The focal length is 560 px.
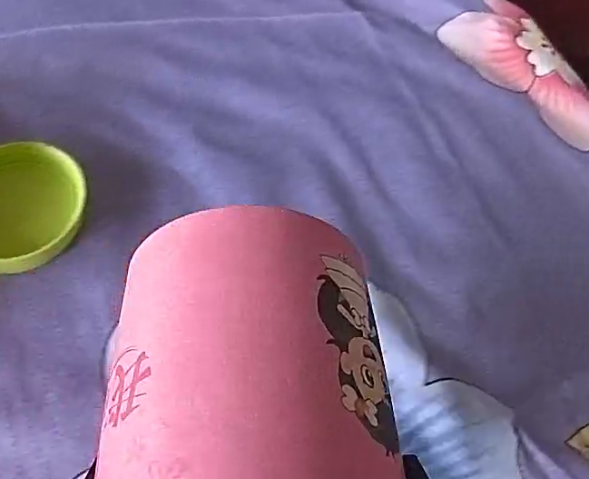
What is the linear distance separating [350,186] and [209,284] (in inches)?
6.21

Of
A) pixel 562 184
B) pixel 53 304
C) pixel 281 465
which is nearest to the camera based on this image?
pixel 281 465

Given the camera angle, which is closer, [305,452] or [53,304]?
[305,452]

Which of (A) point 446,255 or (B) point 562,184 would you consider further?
(B) point 562,184

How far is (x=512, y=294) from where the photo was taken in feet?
0.76

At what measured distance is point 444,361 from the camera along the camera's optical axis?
20.5 cm

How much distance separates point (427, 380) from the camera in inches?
7.80

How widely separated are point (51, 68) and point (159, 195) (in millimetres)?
96

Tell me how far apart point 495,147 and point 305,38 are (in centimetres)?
11.8

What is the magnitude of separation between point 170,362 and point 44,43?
234 millimetres

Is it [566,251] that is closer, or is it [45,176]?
[45,176]

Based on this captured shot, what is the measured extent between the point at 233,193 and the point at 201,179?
14mm

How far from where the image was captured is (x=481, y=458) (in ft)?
0.61

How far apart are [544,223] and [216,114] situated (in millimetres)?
168

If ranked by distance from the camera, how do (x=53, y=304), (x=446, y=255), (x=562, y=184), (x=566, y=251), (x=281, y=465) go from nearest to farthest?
(x=281, y=465)
(x=53, y=304)
(x=446, y=255)
(x=566, y=251)
(x=562, y=184)

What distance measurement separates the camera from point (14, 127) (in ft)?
0.72

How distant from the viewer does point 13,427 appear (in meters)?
0.15

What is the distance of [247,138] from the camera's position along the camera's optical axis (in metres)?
0.25

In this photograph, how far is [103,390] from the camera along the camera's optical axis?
170 mm

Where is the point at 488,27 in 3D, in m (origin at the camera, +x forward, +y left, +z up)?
(0.338, -0.129, 0.144)

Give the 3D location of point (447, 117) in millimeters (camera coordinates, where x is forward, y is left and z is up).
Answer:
(288, -82, 67)

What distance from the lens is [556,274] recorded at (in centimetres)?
24.6

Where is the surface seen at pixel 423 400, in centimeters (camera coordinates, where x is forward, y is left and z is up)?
(19.4, -4.8, -5.7)
